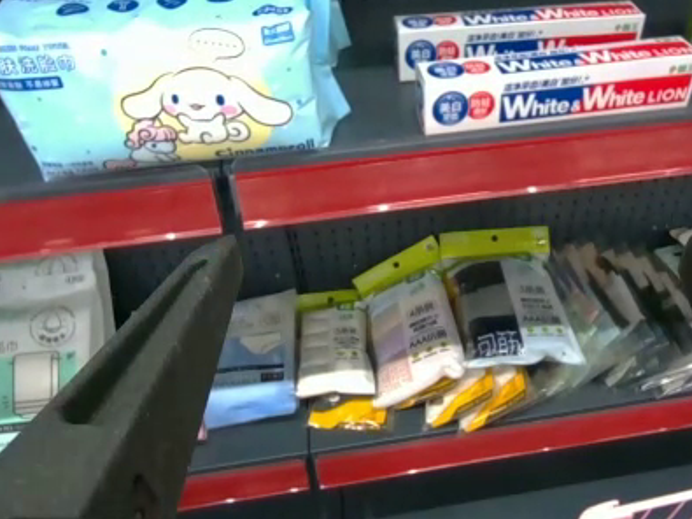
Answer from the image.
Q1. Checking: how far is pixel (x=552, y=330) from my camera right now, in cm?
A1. 65.3 centimeters, roughly.

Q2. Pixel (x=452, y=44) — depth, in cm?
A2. The camera is 47.0 centimeters from pixel (x=452, y=44).

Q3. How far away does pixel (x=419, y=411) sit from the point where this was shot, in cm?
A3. Depth: 70.3 centimeters.

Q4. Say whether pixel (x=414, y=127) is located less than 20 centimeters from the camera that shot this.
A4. no

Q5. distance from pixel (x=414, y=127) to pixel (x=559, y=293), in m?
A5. Around 0.414 meters, point to point.

